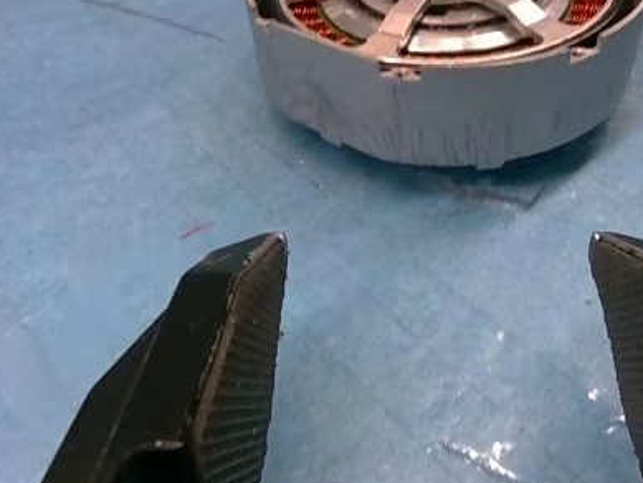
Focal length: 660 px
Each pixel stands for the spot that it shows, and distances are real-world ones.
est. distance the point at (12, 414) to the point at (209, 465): 7 cm.
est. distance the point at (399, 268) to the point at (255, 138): 6 cm.
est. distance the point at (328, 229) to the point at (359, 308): 2 cm.
